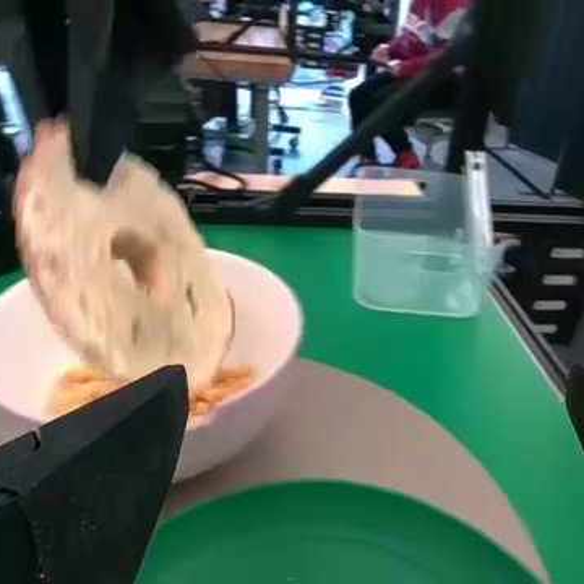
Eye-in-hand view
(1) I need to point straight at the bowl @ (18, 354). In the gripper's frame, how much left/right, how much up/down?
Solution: 20 cm to the left / 8 cm down
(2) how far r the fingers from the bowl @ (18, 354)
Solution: 28 cm
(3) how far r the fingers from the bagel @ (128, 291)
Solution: 10 cm
